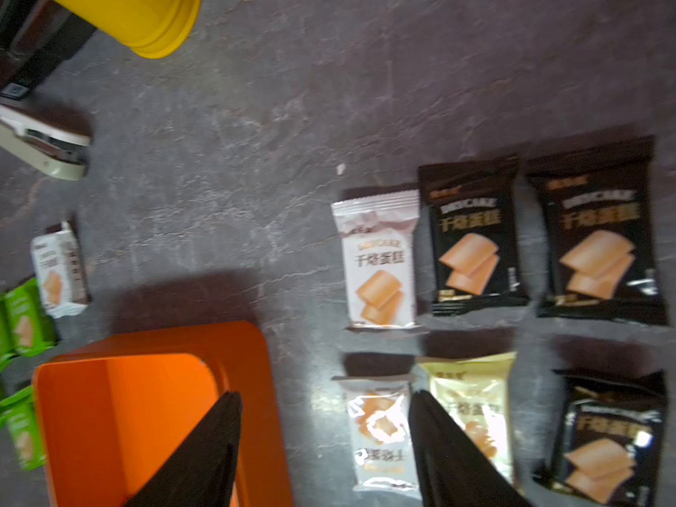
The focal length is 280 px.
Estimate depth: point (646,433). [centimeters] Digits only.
15.5
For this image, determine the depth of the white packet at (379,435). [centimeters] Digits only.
19.4
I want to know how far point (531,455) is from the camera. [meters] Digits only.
0.185
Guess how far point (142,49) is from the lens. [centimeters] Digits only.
22.7
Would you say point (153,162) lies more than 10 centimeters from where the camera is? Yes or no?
yes
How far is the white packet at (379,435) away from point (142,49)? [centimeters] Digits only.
33.5
